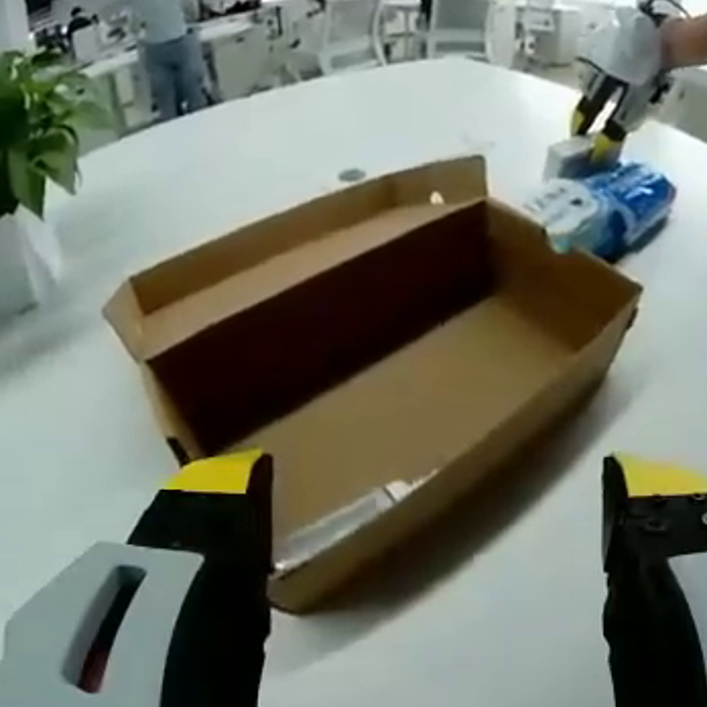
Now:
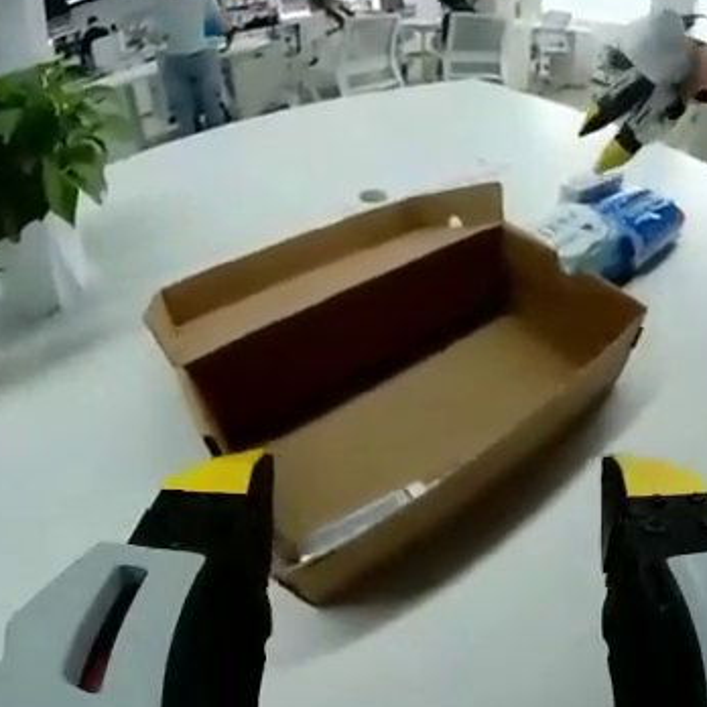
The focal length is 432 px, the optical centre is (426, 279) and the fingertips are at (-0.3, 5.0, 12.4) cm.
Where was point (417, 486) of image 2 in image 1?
[399, 485]
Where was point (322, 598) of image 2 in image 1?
[301, 606]
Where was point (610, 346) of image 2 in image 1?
[605, 328]
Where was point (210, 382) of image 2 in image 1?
[175, 378]
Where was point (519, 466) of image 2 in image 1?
[510, 458]
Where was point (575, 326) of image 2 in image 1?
[567, 306]
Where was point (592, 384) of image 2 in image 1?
[586, 369]
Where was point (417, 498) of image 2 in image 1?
[400, 500]
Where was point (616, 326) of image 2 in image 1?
[611, 307]
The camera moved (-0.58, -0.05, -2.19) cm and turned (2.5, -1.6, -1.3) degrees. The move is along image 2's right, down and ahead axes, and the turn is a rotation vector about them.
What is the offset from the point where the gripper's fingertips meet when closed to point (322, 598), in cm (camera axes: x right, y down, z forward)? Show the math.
Same point in image 1: (301, 606)
Lens distortion: too large to triangulate
Depth by eye ≈ 19.9 cm
Right of the camera ≈ -6.2 cm
Down from the camera ≈ 18.9 cm
Offset = (right, down, depth) - fingertips = (-6.2, 18.9, 19.9) - (-0.3, 5.0, 12.4) = (-5.9, 13.9, 7.5) cm
Between the fingers? no
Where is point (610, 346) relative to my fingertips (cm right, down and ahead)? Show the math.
Same point in image 1: (605, 328)
Lens distortion: too large to triangulate
Depth by eye ≈ 26.3 cm
Right of the camera ≈ 12.1 cm
Down from the camera ≈ 4.4 cm
Offset = (right, down, depth) - fingertips = (12.1, 4.4, 26.3) - (-0.3, 5.0, 12.4) = (12.4, -0.6, 13.9) cm
Between the fingers? no
